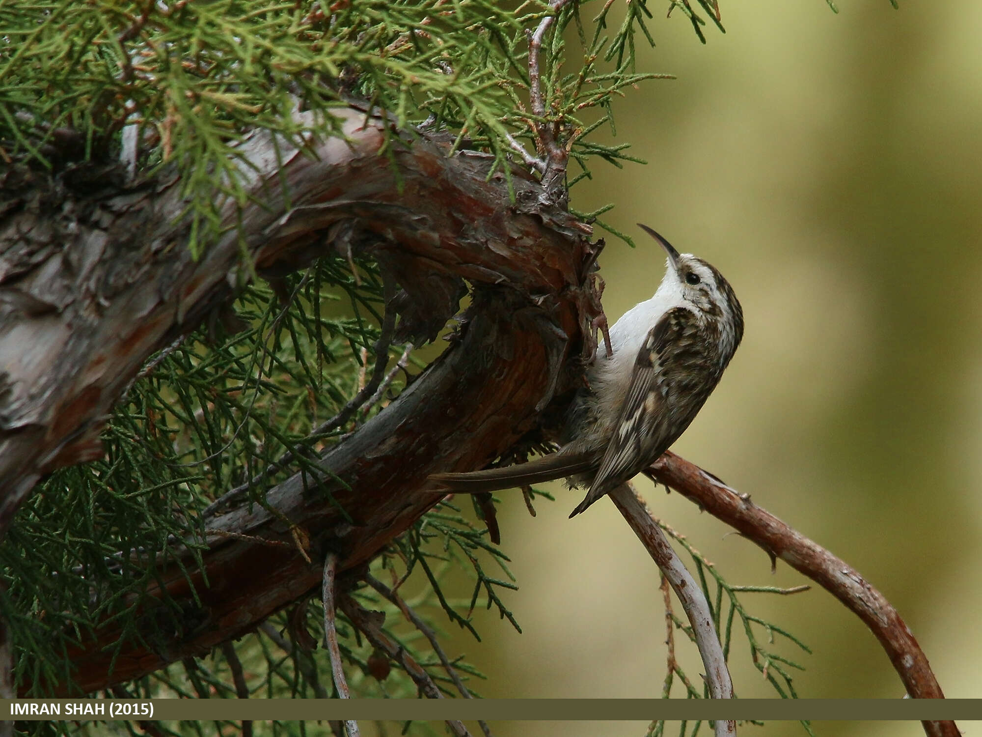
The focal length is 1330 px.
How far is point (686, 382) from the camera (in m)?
0.41
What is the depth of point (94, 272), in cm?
25.8
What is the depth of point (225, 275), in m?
0.27
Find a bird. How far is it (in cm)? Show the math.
Pixel: (635, 385)
Edge pixels: (485, 491), (729, 288)
Size in pixels = sqrt((729 - 485)^2 + (491 - 288)^2) = 317 px
Actual size ≈ 9.5 cm
Distance from the camera = focal length * actual size / size in pixels = 1330 * 9.5 / 317 = 39.9 cm
